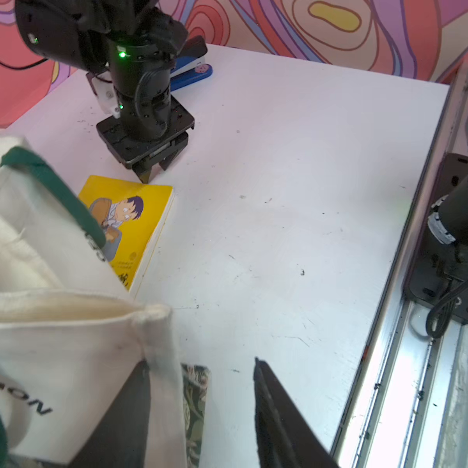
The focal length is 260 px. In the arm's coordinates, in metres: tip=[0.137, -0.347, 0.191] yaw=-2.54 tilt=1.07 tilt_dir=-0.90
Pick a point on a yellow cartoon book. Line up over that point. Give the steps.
Yellow cartoon book: at (130, 207)
Where the gripper would land: (225, 404)
Offset right in the image ≈ -0.126 m
Offset up in the image ≈ 0.227 m
Image right, in the arm's axes = (cos(yaw), sin(yaw)) = (cos(-2.54), sin(-2.54)) = (-0.824, -0.566)
Image up, in the arm's axes = (-sin(yaw), cos(yaw)) = (0.566, -0.824)
Move = offset right · image right + offset up · image up = -0.126 · (-0.824, -0.566) + 0.227 · (0.566, -0.824) = (0.232, -0.116) m
Goal = tip + move = (0.137, -0.347) + (0.232, -0.116) = (0.369, -0.463) m
Distance to move = √(0.232² + (-0.116)²) = 0.259 m
Lined up to begin with (within 0.02 m)? 0.259 ≥ 0.02, so no
